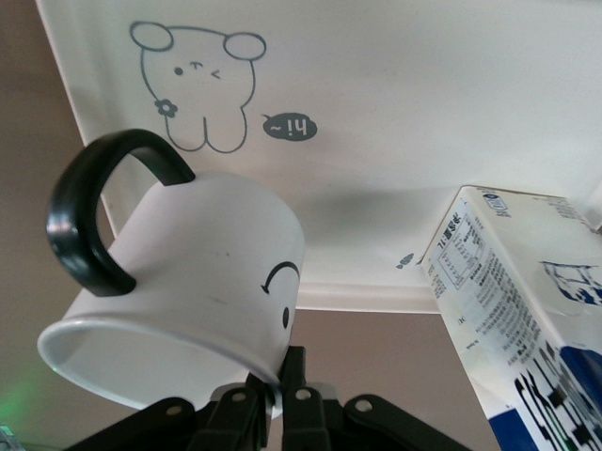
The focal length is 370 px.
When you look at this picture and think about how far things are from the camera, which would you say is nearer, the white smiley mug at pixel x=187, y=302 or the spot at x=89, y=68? Closer: the white smiley mug at pixel x=187, y=302
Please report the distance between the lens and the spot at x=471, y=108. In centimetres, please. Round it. Depth: 19 centimetres.
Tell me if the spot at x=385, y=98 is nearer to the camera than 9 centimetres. no
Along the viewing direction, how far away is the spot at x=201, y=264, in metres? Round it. Approximately 0.12 metres.
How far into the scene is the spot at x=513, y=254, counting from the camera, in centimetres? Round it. The depth is 18 centimetres.
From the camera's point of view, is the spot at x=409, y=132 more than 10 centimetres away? yes
